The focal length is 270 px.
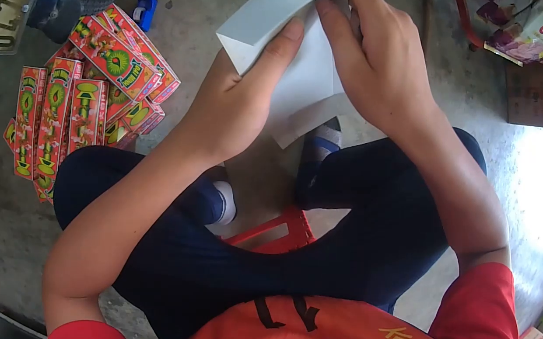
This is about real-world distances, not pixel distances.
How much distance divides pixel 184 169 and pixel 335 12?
165 mm

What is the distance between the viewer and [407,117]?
0.18m

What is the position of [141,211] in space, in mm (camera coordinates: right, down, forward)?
(-107, 37, 203)

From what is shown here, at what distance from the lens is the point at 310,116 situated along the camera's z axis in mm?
394

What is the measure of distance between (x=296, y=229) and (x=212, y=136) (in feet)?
1.64

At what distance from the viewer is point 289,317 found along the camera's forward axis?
29.0cm

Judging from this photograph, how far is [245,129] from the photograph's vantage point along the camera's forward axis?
7.03 inches

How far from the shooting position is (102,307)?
758mm

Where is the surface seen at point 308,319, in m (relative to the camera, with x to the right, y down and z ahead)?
(0.044, 0.175, 0.276)

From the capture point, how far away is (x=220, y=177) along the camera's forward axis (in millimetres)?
669

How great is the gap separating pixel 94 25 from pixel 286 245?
2.228 feet

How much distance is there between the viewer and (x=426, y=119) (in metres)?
0.18

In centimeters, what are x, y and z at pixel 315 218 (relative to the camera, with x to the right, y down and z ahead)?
(13.2, 14.7, 79.8)

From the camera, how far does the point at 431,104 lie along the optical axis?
0.592 feet

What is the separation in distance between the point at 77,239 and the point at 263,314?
0.23m

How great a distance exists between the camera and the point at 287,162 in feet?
2.53
